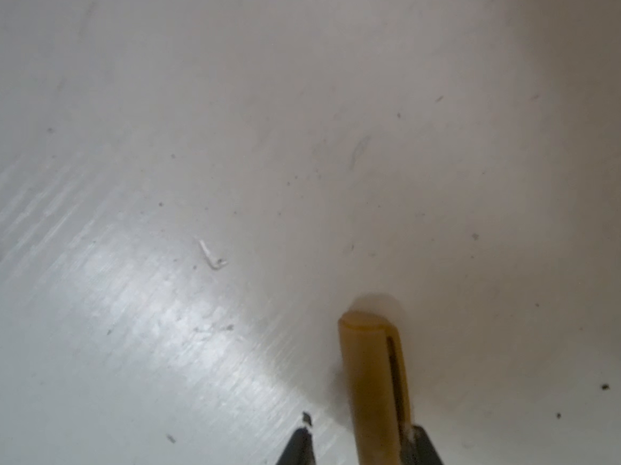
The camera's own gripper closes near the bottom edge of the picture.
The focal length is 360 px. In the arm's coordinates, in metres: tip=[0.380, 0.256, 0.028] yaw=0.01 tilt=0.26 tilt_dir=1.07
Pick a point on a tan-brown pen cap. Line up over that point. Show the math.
Tan-brown pen cap: pixel (374, 377)
Where the gripper would land: (347, 406)
Error right in the picture ≈ 0.006 m
Error up in the picture ≈ 0.015 m
Picture right, in the arm's axes = (cos(yaw), sin(yaw)) = (cos(0.01), sin(0.01)) = (1.000, 0.010)
Picture up, in the arm's axes = (-sin(yaw), cos(yaw)) = (-0.010, 1.000)
Move = error right · picture right + error up · picture up = 0.006 · (1.000, 0.010) + 0.015 · (-0.010, 1.000) = (0.006, 0.015) m
Goal = tip + move = (0.380, 0.256) + (0.006, 0.015) = (0.386, 0.271) m
Distance to move = √(0.006² + 0.015²) = 0.016 m
Already lined up (within 0.02 m)? 0.016 < 0.02, so yes
